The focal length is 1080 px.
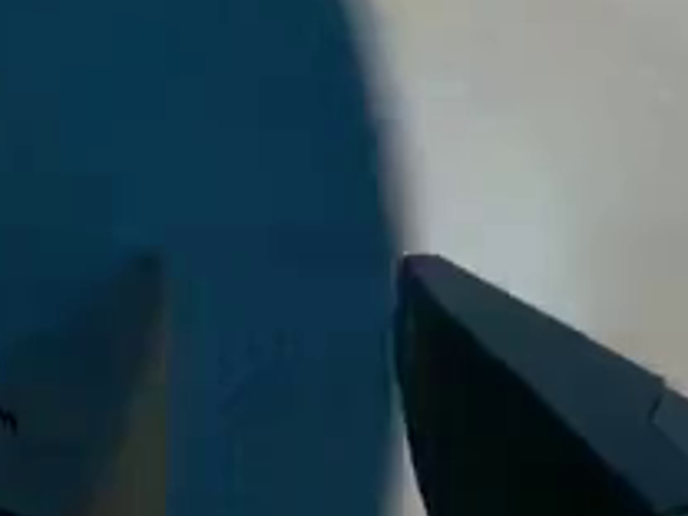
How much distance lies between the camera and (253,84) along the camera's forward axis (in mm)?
202

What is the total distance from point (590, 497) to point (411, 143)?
12.7cm

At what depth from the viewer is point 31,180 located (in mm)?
222

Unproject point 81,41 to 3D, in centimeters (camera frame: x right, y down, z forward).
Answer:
(-5.5, -4.5, 21.6)

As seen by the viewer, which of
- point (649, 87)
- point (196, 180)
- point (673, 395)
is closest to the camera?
point (673, 395)

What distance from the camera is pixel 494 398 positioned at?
0.083 meters

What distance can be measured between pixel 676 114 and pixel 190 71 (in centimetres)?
8.9

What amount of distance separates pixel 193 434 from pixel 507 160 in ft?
0.257

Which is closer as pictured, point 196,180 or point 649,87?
point 649,87

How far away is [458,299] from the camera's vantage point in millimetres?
95

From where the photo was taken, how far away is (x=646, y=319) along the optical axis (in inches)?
6.99

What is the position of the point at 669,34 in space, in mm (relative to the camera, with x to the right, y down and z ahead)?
(51, -36, 175)

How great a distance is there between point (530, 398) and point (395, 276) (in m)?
0.115

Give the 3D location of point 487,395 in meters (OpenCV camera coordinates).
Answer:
(0.010, 0.010, 0.083)

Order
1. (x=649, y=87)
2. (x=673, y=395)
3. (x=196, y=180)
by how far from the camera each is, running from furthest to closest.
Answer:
(x=196, y=180), (x=649, y=87), (x=673, y=395)

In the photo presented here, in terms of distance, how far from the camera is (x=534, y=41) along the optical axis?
0.183m

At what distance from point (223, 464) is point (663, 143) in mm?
97

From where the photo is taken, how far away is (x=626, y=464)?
0.226 ft

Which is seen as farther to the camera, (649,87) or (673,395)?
(649,87)

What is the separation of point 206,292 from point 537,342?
0.413 feet

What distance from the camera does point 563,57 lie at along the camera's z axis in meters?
0.181

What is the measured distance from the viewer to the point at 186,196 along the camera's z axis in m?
0.207
